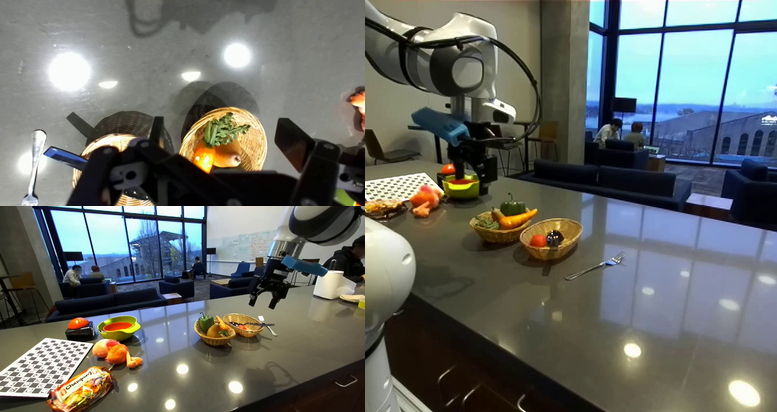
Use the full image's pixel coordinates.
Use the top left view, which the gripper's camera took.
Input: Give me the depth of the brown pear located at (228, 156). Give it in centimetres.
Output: 34.4 centimetres.
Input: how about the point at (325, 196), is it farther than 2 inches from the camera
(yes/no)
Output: Yes.
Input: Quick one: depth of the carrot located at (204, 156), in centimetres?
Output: 35.3 centimetres.
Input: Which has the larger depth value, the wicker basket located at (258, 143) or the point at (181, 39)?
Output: The wicker basket located at (258, 143).
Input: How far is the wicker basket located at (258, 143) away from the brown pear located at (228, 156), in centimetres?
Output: 9.7 centimetres.
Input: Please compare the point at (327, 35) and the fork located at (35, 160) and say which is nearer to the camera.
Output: The fork located at (35, 160).
